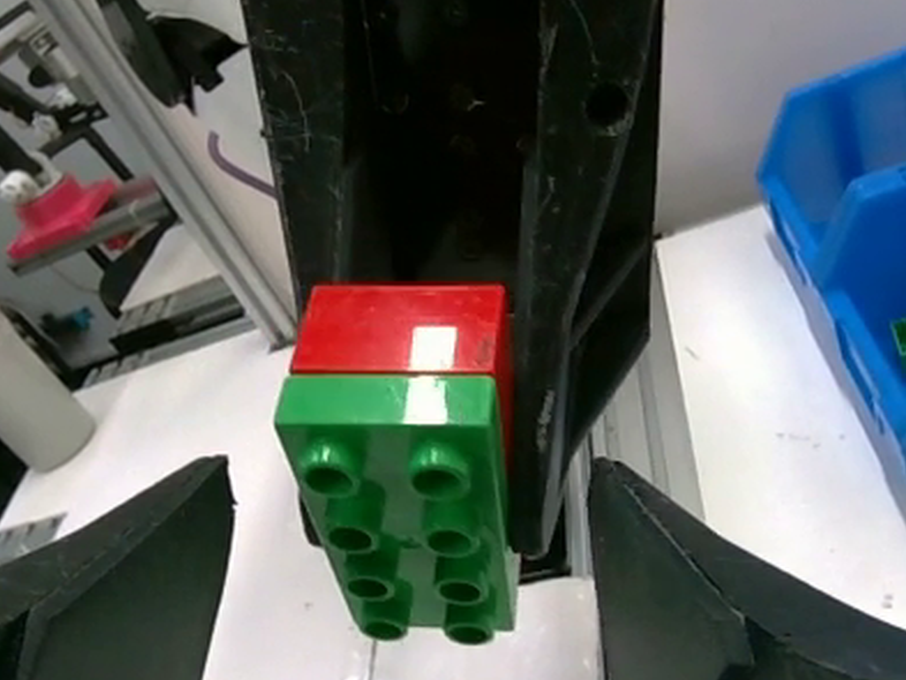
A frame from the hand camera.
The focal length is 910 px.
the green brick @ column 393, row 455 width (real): 0.031 metres
